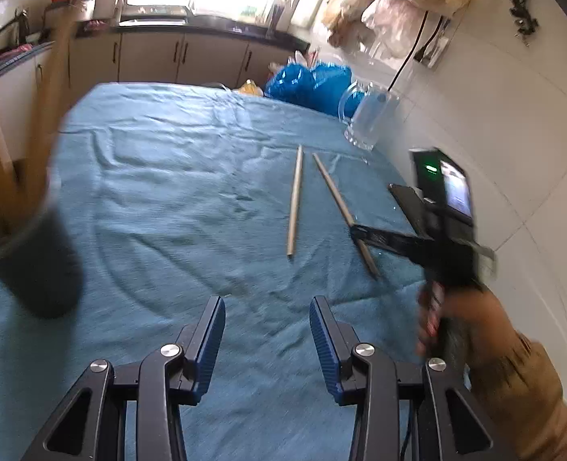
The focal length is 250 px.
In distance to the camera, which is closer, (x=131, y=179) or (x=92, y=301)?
(x=92, y=301)

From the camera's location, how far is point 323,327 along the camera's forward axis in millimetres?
93

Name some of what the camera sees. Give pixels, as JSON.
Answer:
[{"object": "dark cup", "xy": [49, 267]}]

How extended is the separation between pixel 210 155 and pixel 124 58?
4.276 ft

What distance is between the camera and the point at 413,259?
188mm

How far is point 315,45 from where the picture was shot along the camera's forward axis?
3.626 ft

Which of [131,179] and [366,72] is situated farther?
[366,72]

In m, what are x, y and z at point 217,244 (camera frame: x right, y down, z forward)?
(-0.063, 0.013, 0.233)

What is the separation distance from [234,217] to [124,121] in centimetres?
26.1

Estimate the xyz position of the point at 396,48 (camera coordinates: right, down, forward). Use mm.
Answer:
(354, -554, 546)

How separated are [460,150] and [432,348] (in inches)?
20.19

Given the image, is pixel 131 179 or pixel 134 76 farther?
pixel 134 76

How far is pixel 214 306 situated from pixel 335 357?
57 mm

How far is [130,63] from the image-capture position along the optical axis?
959mm

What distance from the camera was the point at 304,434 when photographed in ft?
0.468

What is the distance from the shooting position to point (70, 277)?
149 mm

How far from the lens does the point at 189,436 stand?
0.381ft

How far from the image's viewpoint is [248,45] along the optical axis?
110.2cm
